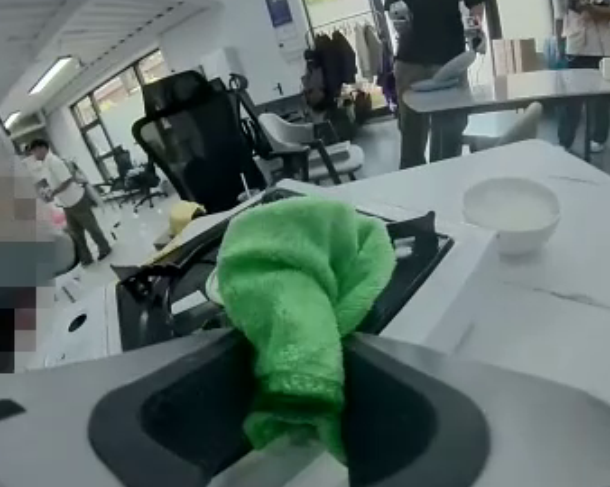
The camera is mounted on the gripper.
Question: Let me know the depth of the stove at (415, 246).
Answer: The depth is 7 in.

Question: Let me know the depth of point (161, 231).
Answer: The depth is 120 in.

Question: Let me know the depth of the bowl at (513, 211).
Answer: The depth is 9 in.

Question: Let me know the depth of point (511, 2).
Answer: The depth is 84 in.

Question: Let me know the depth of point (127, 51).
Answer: The depth is 128 in.

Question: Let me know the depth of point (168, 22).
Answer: The depth is 114 in.

